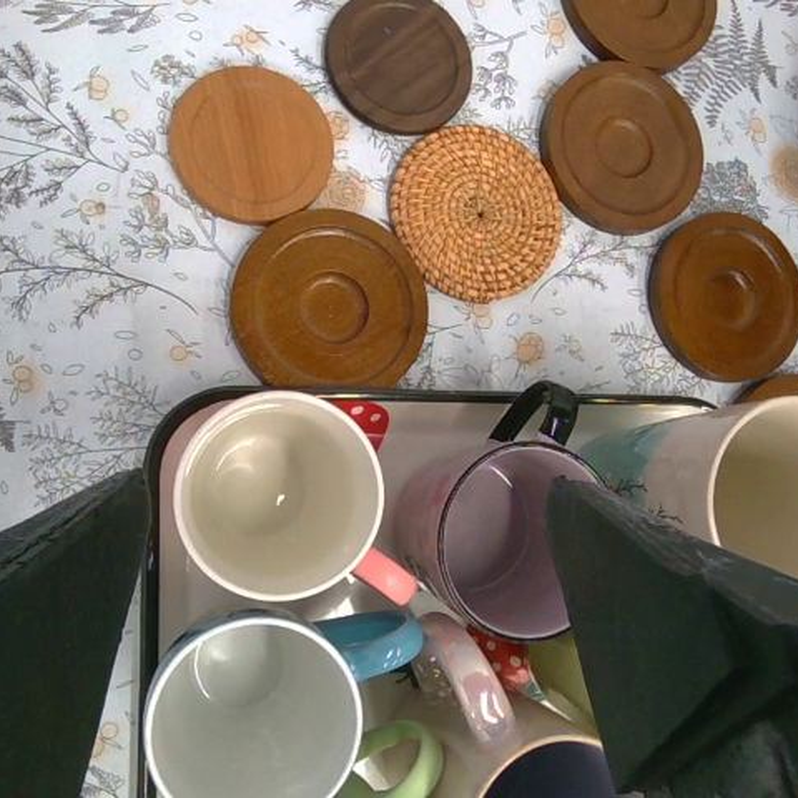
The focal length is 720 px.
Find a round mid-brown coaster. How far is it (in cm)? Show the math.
Location: (476, 215)
Edges: (430, 134), (523, 288)
Size in the image = √((523 − 430)² + (288 − 134)²) = 180 px
Physical size ≈ 10.6 cm
Distance = focal length × physical size ÷ size in the image = 720 × 10.6 ÷ 180 = 42.4 cm
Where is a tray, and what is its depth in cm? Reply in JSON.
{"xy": [441, 423], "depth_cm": 40.4}
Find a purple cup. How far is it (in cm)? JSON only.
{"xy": [486, 527], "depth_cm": 40.2}
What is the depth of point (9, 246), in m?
0.367
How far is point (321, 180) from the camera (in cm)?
40.2
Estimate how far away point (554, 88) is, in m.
0.448
